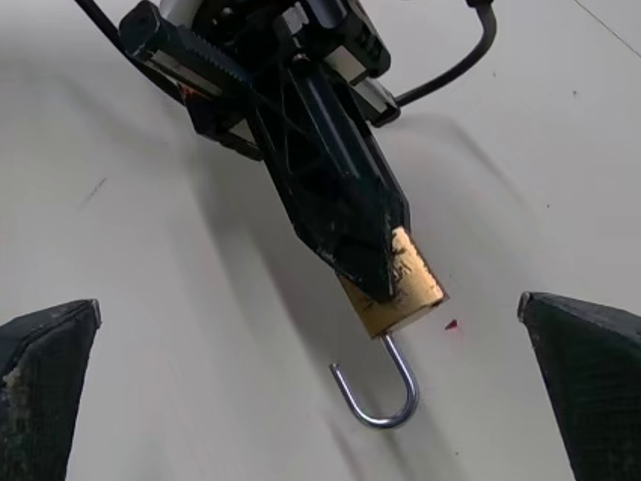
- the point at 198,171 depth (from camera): 25 cm
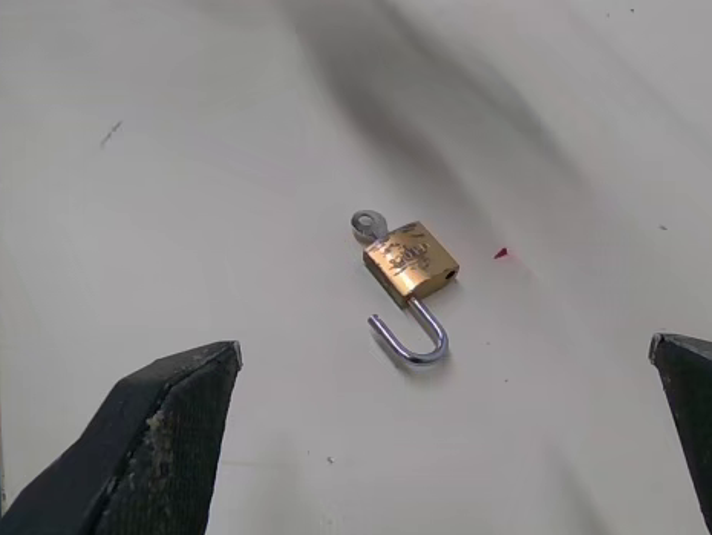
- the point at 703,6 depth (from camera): 32 cm
